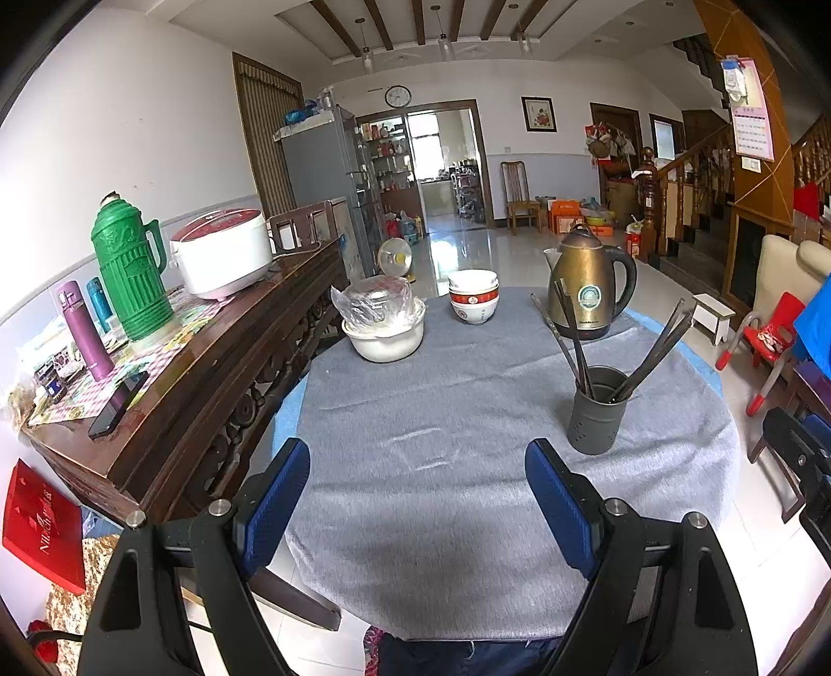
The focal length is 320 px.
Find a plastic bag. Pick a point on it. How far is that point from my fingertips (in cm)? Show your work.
Where the fingertips would meet: pixel (414, 440), depth ≈ 13.1 cm
Plastic bag: pixel (376, 306), depth ≈ 60.5 cm
Ahead = object depth − fingertip depth = 60.5 − 13.1 = 47.4 cm
Right of the fingertips ≈ -7.3 cm
Down from the fingertips ≈ -13.2 cm
Total distance = √(ahead² + right² + down²) = √(47.4² + (-7.3)² + (-13.2)²) = 49.7 cm
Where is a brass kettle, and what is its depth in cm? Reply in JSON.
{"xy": [581, 259], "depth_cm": 55.6}
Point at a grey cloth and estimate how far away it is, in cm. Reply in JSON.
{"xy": [416, 524], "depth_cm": 35.3}
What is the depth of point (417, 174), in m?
4.230
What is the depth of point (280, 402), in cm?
62.2
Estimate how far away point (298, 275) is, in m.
0.740
